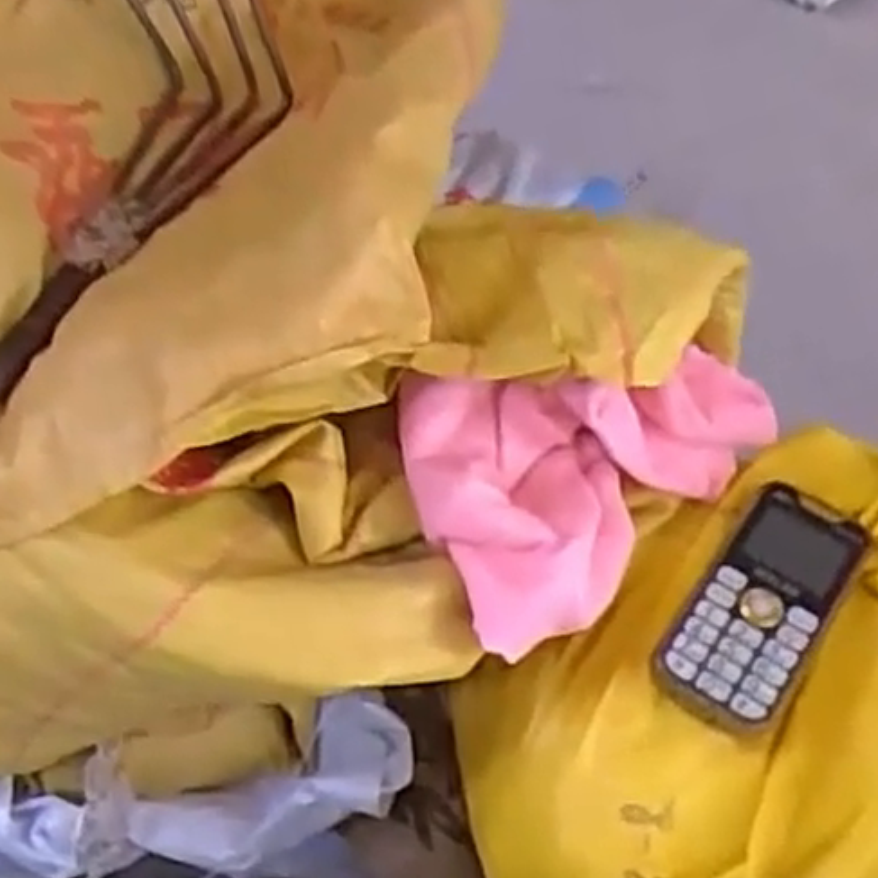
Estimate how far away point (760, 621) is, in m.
0.559
